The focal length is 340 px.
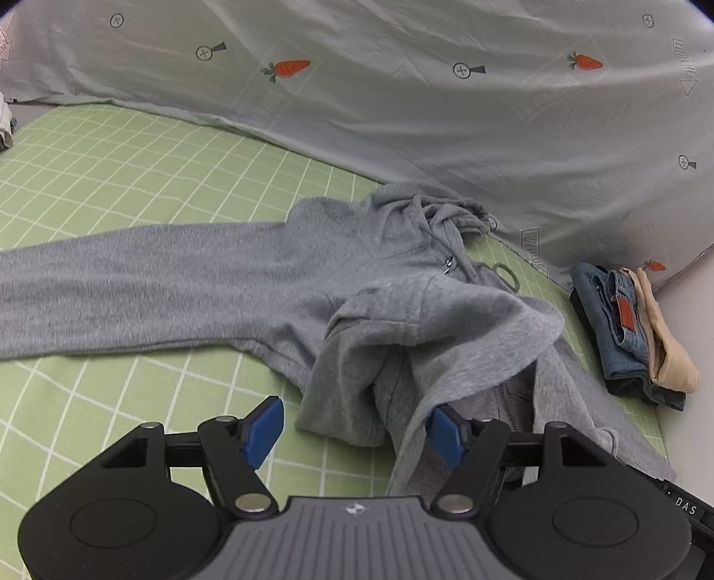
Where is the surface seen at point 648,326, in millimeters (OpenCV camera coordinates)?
(546, 50, 467)

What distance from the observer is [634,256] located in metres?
0.57

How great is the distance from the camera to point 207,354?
0.24m

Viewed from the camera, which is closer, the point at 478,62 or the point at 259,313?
the point at 259,313

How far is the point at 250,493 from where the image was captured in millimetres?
59

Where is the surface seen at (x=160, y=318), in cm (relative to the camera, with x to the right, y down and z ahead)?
(-15.3, 1.9, 23.5)

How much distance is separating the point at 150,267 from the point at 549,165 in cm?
62.6

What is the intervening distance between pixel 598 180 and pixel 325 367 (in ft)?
2.04

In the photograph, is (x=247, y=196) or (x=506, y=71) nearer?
(x=247, y=196)

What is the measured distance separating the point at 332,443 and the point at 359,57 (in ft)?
1.69

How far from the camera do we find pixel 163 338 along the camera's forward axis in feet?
0.73

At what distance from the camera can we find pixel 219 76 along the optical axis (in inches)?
17.52

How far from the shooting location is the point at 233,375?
0.24 meters

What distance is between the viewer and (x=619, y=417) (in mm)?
430

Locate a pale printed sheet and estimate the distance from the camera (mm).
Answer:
(400, 103), 497 mm

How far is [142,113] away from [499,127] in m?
0.60

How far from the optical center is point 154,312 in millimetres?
237

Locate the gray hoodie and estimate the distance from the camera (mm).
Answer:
(272, 273), 310 mm

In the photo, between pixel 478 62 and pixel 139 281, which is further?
pixel 478 62
